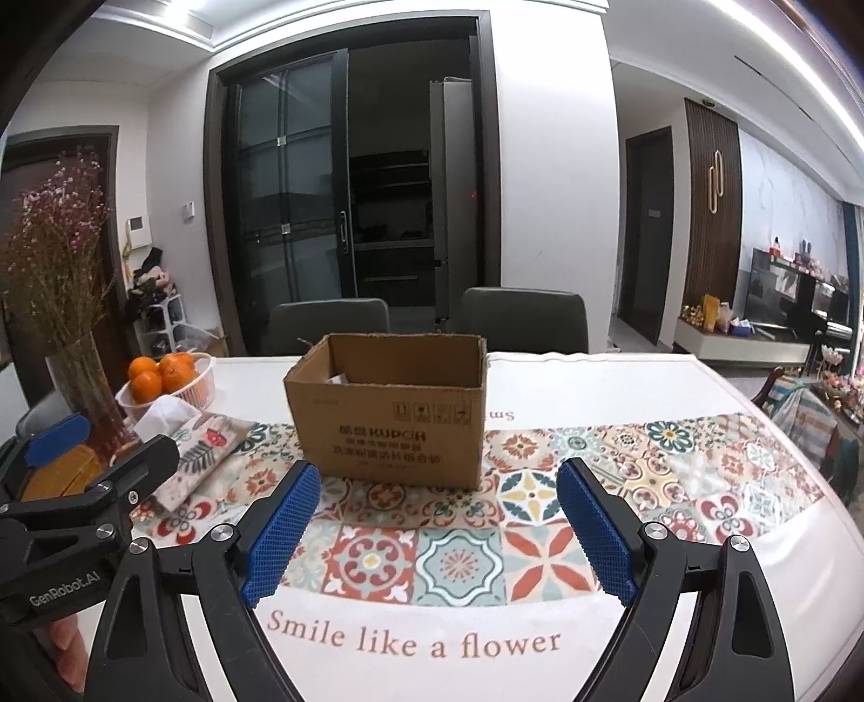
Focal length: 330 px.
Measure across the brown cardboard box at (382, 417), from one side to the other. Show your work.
Real size ≈ 20.3 cm
Opposite edges: (380, 482), (386, 335)
Size in the image = √((386 − 380)² + (482 − 335)²) = 147 px
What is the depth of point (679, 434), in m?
0.452
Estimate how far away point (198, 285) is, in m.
1.529
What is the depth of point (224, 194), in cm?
138.6
